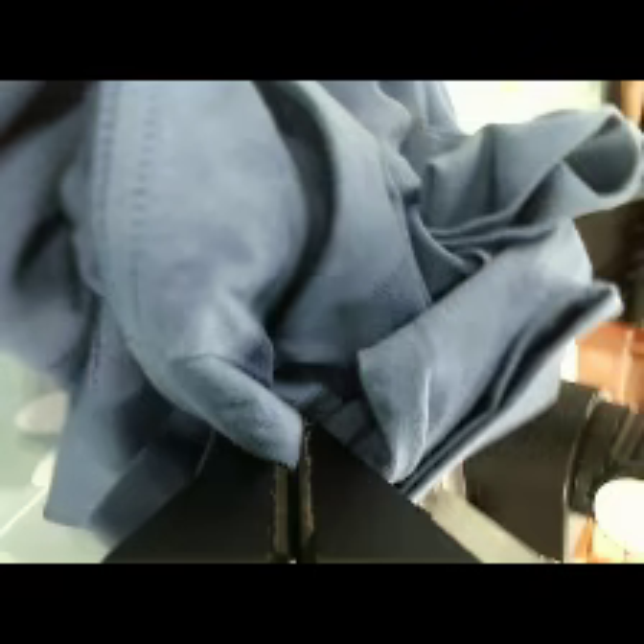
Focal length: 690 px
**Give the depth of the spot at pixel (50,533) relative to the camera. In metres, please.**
0.233 m

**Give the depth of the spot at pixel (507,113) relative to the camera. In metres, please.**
0.458 m

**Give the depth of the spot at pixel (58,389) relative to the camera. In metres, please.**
0.223 m

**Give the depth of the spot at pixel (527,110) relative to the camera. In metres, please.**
0.489 m

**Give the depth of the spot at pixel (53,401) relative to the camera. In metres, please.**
0.223 m

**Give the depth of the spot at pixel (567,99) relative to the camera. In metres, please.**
0.556 m

